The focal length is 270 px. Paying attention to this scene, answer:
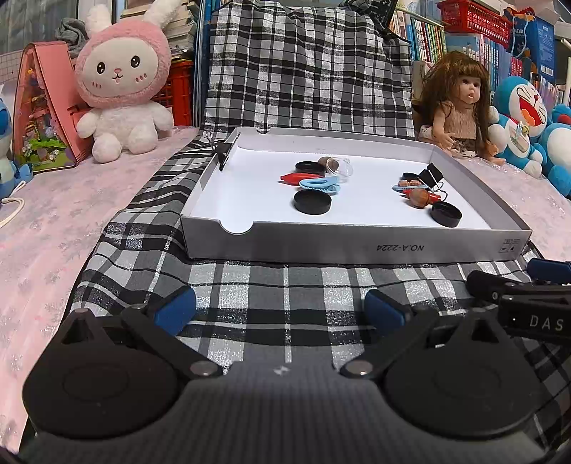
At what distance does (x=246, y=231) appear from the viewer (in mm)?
162

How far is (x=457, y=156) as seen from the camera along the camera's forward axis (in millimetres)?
430

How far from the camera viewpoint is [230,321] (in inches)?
5.52

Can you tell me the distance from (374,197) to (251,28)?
0.373m

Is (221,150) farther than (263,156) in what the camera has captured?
No

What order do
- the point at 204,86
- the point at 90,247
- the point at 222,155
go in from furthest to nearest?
the point at 204,86 → the point at 222,155 → the point at 90,247

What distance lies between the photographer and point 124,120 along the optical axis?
1.139 feet

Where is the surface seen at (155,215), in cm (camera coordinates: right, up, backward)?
(-10.5, 1.0, -20.2)

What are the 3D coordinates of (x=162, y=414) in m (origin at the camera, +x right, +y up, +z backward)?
(-0.025, -0.039, -0.041)

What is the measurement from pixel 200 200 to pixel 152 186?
0.106 m

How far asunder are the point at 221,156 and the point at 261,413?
24.9 cm

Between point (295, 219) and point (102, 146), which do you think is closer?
point (295, 219)

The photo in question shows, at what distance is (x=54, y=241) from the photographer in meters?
0.184

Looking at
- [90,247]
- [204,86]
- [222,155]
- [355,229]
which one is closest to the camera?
[355,229]

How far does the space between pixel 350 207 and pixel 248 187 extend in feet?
0.328

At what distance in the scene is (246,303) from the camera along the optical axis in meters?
0.153

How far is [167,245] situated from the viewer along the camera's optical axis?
6.92 inches

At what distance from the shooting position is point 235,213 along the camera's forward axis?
22.1 cm

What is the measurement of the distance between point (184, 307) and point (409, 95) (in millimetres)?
524

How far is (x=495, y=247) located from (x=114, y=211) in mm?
356

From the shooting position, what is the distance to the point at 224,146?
0.273 metres

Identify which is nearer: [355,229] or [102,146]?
[355,229]

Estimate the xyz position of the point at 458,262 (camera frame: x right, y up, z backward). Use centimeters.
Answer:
(14.2, -2.8, -18.0)
